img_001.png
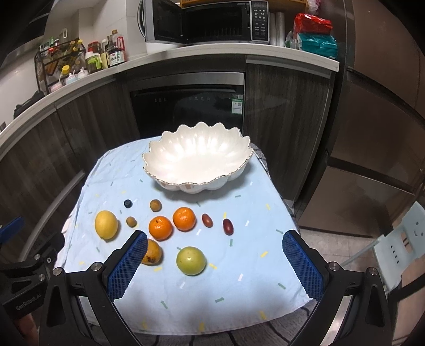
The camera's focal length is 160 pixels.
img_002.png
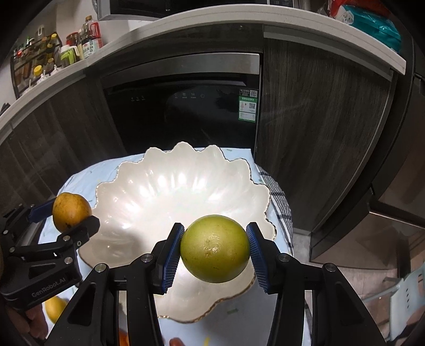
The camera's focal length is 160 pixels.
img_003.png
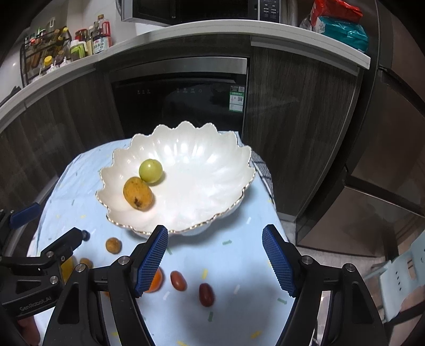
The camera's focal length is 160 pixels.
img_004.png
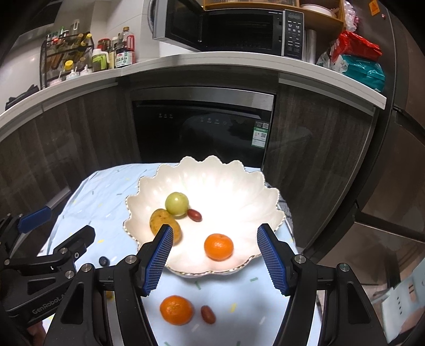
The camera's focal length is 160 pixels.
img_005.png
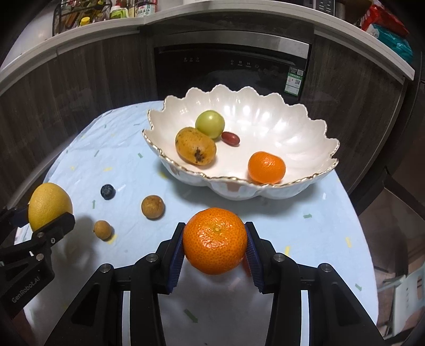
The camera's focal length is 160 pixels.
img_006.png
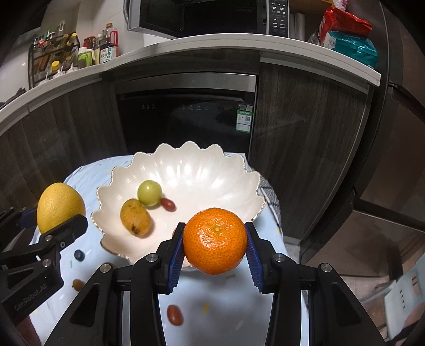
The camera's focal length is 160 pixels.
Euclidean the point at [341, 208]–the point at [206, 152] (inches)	17.9
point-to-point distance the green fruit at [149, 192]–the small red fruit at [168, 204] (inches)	1.5
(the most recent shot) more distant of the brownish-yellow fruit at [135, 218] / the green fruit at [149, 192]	green fruit
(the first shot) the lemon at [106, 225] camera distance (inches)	10.7
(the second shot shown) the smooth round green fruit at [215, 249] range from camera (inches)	3.3
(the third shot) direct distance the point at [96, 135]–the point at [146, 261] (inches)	30.3
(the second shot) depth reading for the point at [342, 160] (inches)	13.4
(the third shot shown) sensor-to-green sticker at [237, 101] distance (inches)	17.6
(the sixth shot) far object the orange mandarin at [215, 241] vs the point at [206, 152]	point at [206, 152]
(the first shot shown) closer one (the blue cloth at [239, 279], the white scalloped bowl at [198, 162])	blue cloth
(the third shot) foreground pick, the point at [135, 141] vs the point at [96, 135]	point at [135, 141]
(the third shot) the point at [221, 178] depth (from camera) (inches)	12.6
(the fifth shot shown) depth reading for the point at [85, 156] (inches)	9.5
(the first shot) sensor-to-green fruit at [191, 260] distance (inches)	9.0
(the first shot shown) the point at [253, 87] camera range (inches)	20.2
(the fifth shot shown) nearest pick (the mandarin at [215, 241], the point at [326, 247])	mandarin at [215, 241]
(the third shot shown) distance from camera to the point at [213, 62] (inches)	14.9
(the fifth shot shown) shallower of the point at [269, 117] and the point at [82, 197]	point at [82, 197]
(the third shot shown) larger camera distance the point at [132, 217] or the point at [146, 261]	point at [132, 217]
